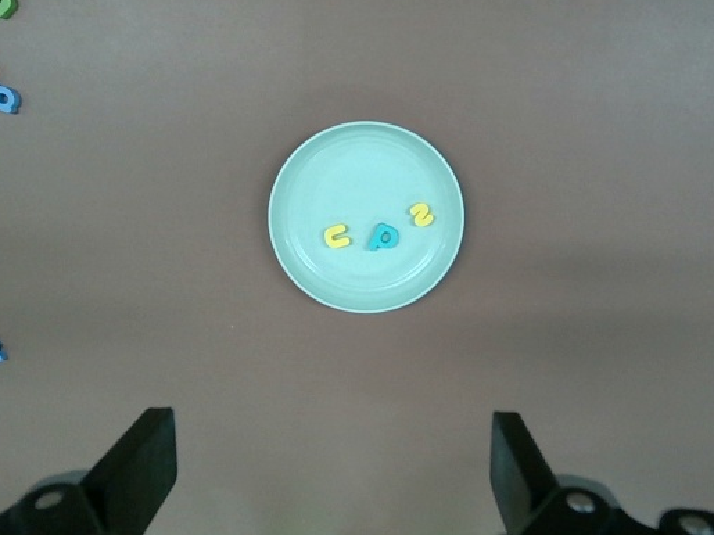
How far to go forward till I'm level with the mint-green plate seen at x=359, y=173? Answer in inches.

15.8 in

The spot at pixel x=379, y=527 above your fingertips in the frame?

no

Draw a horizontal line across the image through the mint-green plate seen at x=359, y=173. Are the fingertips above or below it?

below

